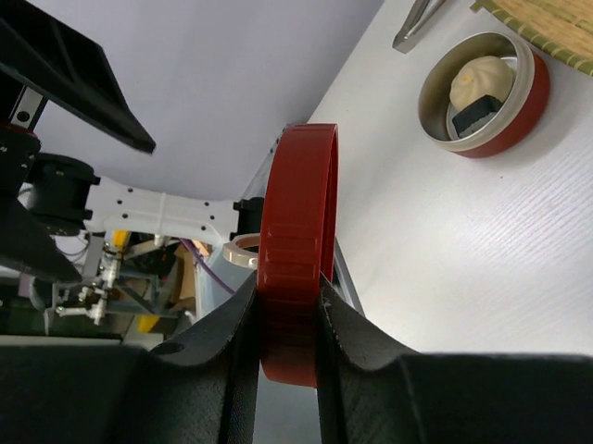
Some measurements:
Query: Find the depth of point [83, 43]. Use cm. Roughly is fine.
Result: 18
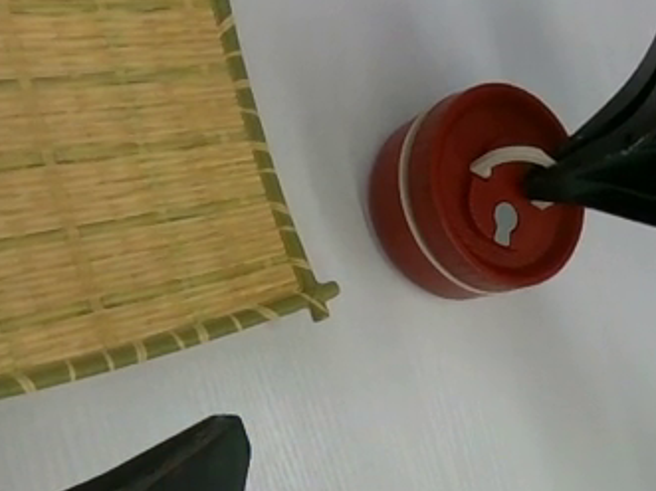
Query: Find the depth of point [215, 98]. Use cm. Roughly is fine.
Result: 42
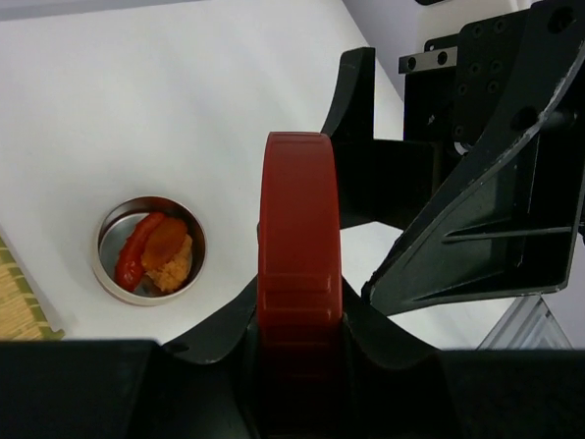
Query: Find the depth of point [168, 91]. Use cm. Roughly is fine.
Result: 52
